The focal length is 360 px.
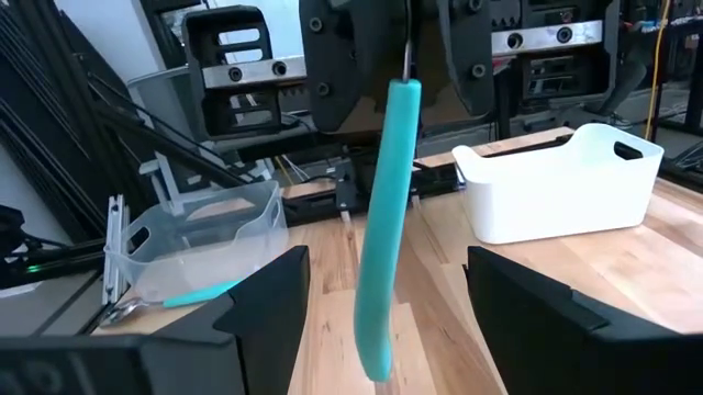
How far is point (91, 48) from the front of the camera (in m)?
2.660

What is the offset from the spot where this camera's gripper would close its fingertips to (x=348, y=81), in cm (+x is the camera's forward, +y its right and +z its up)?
(2.6, -1.4, 6.2)

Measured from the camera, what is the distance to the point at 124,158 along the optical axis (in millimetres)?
505

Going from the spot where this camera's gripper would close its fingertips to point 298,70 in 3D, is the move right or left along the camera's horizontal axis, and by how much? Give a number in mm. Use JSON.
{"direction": "left", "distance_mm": 37}

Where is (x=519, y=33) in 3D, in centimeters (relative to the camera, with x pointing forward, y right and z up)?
(14.9, 6.8, 6.9)

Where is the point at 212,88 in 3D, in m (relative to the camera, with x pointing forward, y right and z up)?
(0.161, -0.066, 0.049)

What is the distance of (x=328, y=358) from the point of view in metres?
0.302

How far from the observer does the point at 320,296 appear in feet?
1.249

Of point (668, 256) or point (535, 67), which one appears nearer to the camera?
point (535, 67)

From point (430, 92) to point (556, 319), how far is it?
8.4cm

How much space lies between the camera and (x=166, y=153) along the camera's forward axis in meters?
0.501

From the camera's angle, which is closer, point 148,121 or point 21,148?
point 148,121

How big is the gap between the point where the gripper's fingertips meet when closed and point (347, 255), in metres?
0.344

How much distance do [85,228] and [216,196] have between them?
2.531m

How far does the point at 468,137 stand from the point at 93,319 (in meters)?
3.226

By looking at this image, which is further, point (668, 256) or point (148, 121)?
point (148, 121)

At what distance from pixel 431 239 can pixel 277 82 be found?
32.4cm

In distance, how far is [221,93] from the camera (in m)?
0.166

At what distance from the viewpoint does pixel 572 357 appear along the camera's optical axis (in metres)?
0.060

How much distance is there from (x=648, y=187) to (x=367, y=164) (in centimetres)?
33.4

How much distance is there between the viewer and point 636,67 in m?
2.480

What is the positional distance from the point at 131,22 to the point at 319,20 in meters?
3.464

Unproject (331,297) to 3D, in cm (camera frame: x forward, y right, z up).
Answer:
(37.7, -2.9, -10.7)

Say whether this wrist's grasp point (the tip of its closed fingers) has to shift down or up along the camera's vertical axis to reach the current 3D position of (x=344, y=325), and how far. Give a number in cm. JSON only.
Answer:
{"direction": "down", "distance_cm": 10.3}

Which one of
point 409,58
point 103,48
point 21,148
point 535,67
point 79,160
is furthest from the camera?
point 103,48

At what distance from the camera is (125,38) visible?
2806mm

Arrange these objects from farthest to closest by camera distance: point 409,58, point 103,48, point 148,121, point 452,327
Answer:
point 103,48 > point 148,121 > point 452,327 > point 409,58
